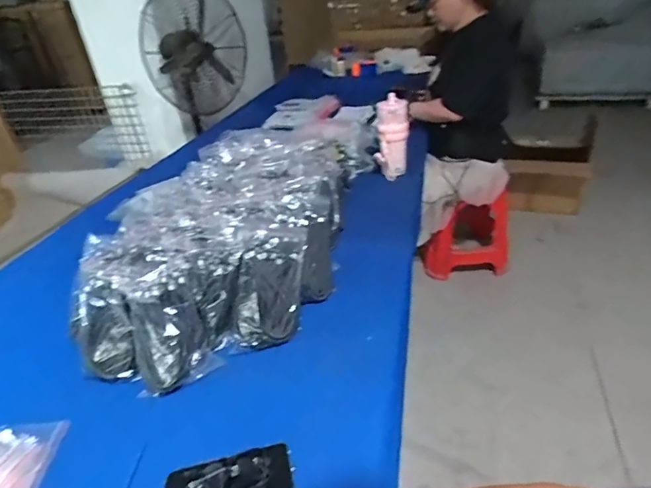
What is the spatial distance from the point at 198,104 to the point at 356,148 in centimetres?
101.1

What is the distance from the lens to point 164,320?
672mm

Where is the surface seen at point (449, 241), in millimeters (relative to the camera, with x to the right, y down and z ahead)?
(558, -10, 1929)

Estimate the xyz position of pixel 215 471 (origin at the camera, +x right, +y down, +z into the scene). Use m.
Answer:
(-0.138, 0.285, 0.537)

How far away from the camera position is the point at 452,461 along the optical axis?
132.9cm

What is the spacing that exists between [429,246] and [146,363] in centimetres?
154.5

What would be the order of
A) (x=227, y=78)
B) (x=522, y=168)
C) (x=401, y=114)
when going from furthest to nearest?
1. (x=522, y=168)
2. (x=227, y=78)
3. (x=401, y=114)

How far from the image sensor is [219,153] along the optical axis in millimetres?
1119

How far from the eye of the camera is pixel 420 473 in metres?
1.29

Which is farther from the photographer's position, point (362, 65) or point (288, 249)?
point (362, 65)

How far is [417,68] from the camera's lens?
2.32m

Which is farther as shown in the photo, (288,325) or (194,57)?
(194,57)

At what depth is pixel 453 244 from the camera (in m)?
2.00

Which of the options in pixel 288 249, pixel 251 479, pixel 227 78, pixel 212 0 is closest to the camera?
pixel 251 479

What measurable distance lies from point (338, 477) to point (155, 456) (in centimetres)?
35.4

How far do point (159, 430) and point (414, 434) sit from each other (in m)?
0.85

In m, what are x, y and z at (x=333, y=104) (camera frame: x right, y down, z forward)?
(0.031, -0.578, 1.771)

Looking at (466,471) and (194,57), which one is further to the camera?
(194,57)

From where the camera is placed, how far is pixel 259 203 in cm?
86.0

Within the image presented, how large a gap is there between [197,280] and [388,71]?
6.385 ft

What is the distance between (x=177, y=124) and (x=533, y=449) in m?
2.06

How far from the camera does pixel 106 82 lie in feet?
7.47

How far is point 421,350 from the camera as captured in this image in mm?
1528
